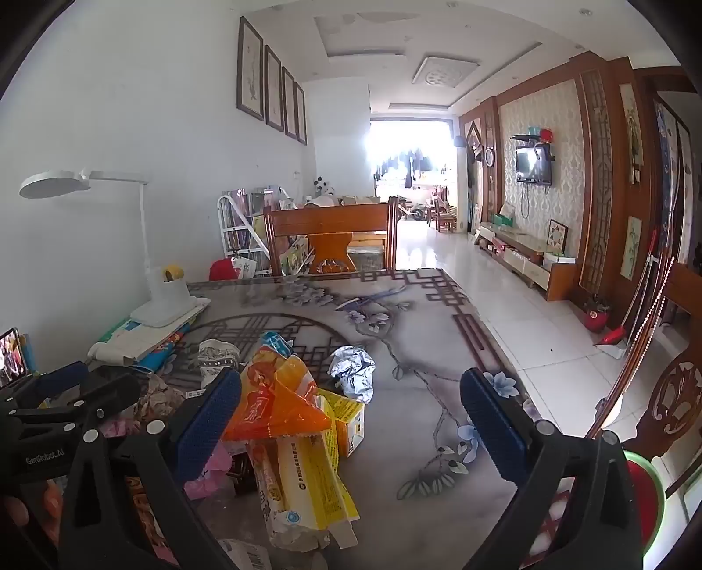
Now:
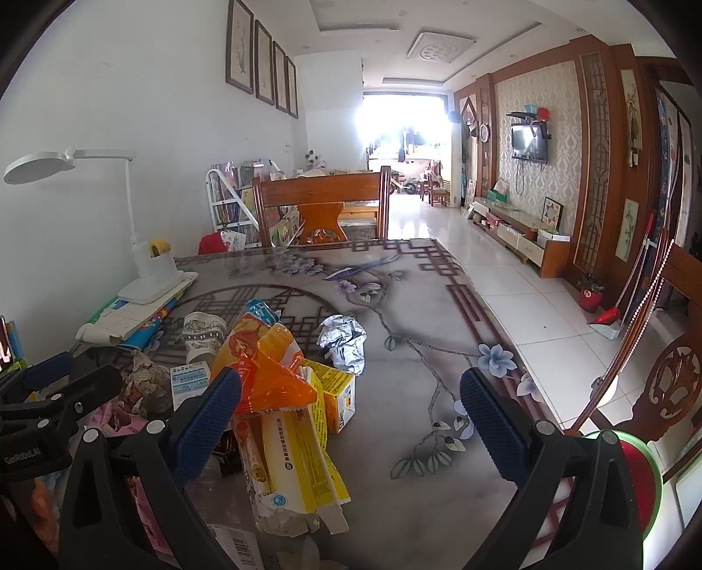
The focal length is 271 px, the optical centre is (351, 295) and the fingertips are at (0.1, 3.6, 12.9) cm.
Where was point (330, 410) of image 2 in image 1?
[341, 436]
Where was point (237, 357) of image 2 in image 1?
[255, 386]
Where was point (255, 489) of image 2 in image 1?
[270, 506]
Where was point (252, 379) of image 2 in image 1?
[270, 407]
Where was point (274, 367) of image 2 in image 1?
[291, 396]
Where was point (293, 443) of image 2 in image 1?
[307, 466]
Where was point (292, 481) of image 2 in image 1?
[305, 500]
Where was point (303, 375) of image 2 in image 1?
[317, 403]
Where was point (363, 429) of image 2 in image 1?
[371, 454]
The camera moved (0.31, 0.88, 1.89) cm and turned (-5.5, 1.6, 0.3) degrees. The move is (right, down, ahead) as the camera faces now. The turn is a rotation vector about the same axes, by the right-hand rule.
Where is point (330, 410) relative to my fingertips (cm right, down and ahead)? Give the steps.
Same point in image 1: (341, 436)
Lens distortion: too large to triangulate
Estimated depth ≈ 23.1 cm
Right of the camera ≈ -2.0 cm
Down from the camera ≈ 10.5 cm
From the fingertips = (right, down, depth) - fingertips = (-2.0, 10.5, 23.1) - (0.1, 3.6, 12.9) = (-2.1, 6.9, 10.2) cm
Between the fingers? no
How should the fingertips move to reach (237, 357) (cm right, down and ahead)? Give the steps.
Same point in image 1: (255, 386)
Lens distortion: too large to triangulate
Estimated depth ≈ 19.6 cm
Right of the camera ≈ -9.0 cm
Down from the camera ≈ 4.9 cm
From the fingertips = (right, down, depth) - fingertips = (-9.0, 4.9, 19.6) - (0.1, 3.6, 12.9) = (-9.1, 1.3, 6.7) cm
Between the fingers? no
